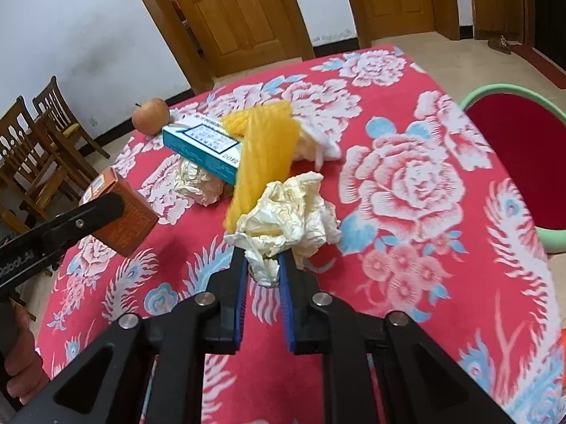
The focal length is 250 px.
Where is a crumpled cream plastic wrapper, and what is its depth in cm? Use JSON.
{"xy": [286, 218], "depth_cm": 11.0}
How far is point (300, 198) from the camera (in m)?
0.118
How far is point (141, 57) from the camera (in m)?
1.626
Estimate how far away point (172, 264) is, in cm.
21.6
